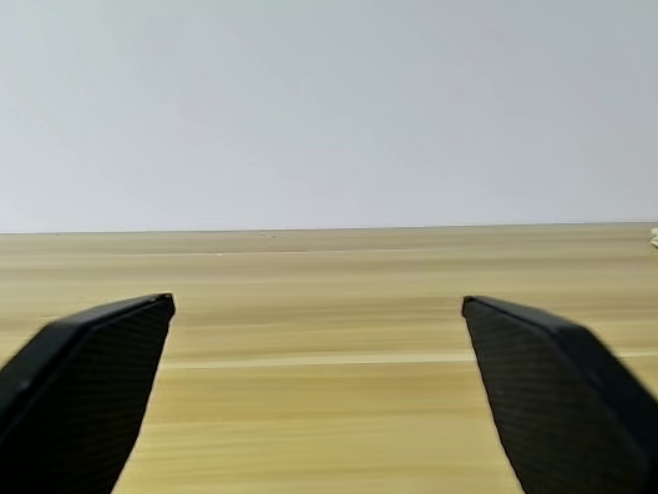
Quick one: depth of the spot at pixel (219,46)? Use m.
0.529 m.
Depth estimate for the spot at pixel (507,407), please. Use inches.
3.2 in.
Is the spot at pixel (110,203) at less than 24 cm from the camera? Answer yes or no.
No.
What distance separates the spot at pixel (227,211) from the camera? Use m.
0.601 m.
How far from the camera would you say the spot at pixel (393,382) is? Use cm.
25.7 cm.
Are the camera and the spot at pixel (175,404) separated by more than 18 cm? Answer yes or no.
Yes.
